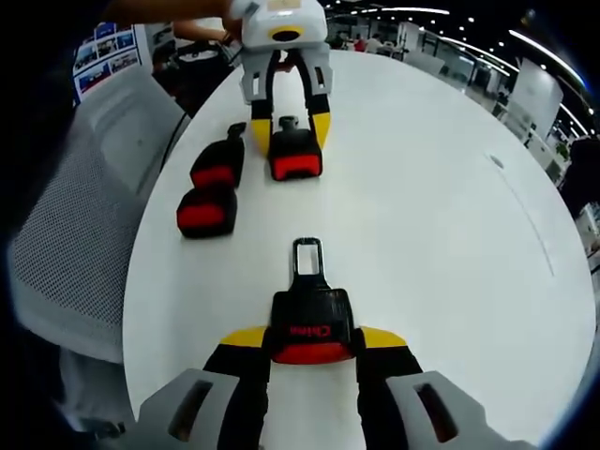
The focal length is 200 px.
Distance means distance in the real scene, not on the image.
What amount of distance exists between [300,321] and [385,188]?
0.539ft

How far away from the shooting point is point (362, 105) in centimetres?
32.9

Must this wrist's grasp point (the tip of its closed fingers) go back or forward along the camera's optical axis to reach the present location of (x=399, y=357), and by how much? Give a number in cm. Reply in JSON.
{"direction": "back", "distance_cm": 5.7}

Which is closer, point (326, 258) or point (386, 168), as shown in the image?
point (326, 258)

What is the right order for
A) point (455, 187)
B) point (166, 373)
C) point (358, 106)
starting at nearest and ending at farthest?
1. point (166, 373)
2. point (455, 187)
3. point (358, 106)

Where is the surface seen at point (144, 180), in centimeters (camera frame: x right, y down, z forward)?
(-24.6, -7.9, 22.2)

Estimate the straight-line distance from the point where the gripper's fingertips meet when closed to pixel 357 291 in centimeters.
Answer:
4.5

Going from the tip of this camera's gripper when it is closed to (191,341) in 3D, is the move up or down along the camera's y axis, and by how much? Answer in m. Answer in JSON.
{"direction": "down", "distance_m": 0.025}

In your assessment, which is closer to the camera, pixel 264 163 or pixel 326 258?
pixel 326 258

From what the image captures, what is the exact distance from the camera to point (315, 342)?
9.9 centimetres

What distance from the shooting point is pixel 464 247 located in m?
0.164

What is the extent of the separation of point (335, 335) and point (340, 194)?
137 millimetres

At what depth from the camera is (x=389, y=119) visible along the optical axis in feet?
0.979

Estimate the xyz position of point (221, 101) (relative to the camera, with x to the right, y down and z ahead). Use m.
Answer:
(-0.199, -0.307, 0.364)

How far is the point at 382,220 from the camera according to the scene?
18.1 centimetres

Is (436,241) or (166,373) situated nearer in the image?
(166,373)

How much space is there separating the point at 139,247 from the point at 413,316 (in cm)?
28.1

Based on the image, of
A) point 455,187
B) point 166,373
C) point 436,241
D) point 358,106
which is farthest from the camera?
point 358,106

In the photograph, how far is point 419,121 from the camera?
31.0 centimetres

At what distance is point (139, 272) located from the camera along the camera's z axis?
0.491 ft

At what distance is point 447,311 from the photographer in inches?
5.18

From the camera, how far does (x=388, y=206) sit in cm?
19.0

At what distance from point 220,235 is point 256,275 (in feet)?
0.175

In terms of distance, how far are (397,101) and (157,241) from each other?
0.529 m

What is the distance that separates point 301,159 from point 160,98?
0.334 meters

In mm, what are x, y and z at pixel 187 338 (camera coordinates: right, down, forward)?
(-95, 86, 122)

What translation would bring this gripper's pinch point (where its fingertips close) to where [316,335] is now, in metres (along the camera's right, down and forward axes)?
(0.002, -0.004, -0.024)
